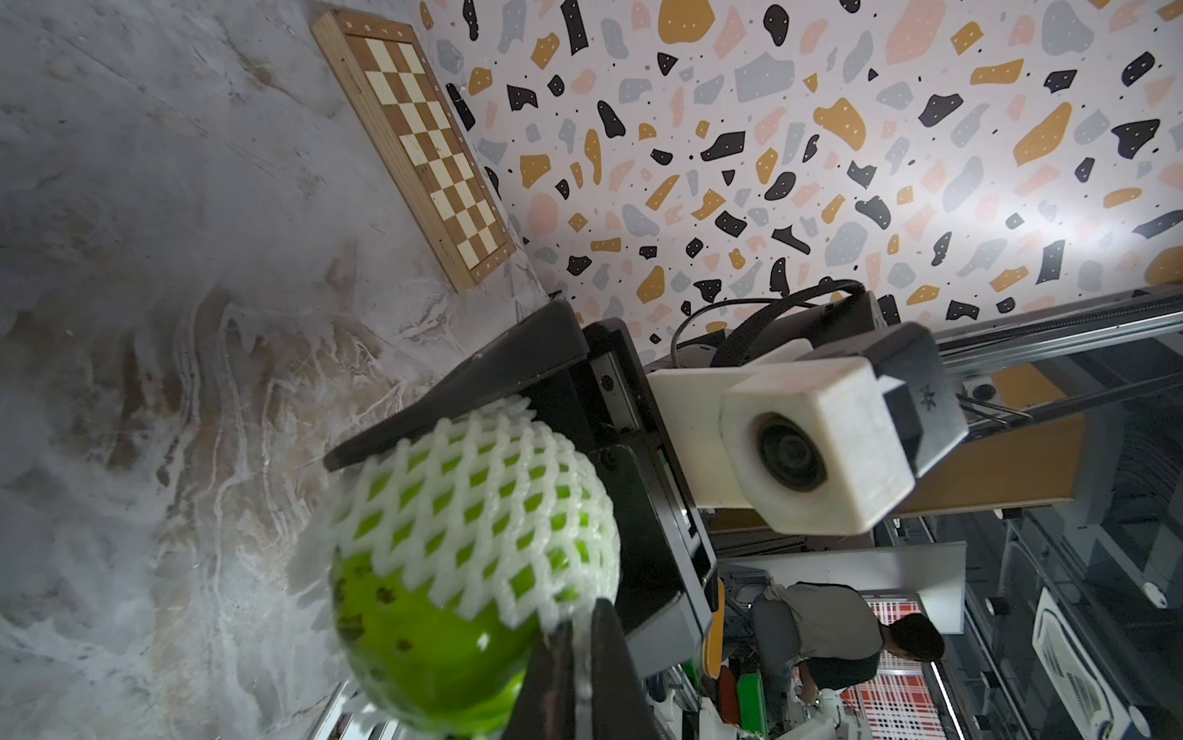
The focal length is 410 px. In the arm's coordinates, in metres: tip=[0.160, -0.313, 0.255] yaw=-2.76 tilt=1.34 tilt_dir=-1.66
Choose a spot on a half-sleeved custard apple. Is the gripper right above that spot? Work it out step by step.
Half-sleeved custard apple: at (421, 642)
Going straight down, the gripper lands at: (118, 647)
Error right in the image ≈ -0.019 m, ignoring height (the point only appears right of the landing spot because of the viewpoint)
Error up in the image ≈ -0.004 m
Image right, in the arm's axes = (cos(yaw), sin(yaw)) = (cos(-2.76), sin(-2.76)) = (-0.928, -0.372)
Image up, in the arm's axes = (-sin(yaw), cos(yaw)) = (0.372, -0.928)
Move = error right × image right + error up × image up = -0.019 × (-0.928, -0.372) + (-0.004) × (0.372, -0.928) = (0.016, 0.011) m
Target = tip + move = (0.160, -0.313) + (0.016, 0.011) = (0.176, -0.302) m
Distance to move = √(0.016² + 0.011²) = 0.019 m
Lined up (within 0.02 m)? 0.019 < 0.02, so yes
